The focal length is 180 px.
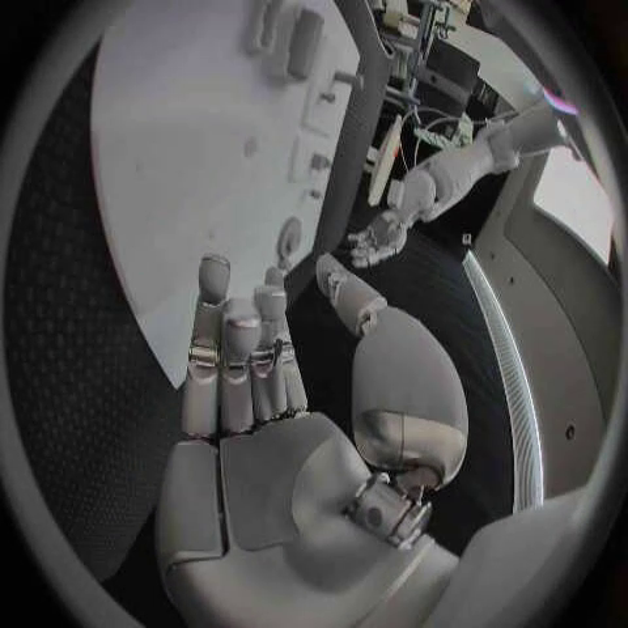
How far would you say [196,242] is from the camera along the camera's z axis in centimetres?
12.3

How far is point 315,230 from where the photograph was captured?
0.41m

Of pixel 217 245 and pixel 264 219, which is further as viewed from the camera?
pixel 264 219

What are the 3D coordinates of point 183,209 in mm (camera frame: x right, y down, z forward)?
(-91, -60, 99)

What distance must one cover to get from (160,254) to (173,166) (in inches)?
1.94

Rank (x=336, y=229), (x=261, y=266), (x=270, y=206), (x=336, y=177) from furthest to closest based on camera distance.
(x=336, y=229)
(x=336, y=177)
(x=261, y=266)
(x=270, y=206)

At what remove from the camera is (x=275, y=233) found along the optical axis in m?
0.25

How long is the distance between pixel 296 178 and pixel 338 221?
389mm

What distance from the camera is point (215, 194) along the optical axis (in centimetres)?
11.8

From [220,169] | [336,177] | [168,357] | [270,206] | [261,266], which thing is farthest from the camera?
[336,177]

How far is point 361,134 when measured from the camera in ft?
1.30

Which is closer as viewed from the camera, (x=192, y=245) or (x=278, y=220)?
(x=192, y=245)

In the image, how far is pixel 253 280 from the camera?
24.5 centimetres

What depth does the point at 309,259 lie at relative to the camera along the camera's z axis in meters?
0.47

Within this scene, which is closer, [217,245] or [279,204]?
[217,245]

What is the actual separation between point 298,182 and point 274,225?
0.07 m

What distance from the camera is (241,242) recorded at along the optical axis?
18.4cm

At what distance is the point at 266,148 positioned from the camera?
5.87 inches

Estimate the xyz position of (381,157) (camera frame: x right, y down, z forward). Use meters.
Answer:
(0.519, -0.906, 1.023)

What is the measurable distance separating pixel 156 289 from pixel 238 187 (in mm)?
101

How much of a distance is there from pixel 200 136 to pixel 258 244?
0.14 meters

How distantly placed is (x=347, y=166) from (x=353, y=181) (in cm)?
14.8

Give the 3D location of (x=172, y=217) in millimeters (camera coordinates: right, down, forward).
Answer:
(-96, -53, 93)
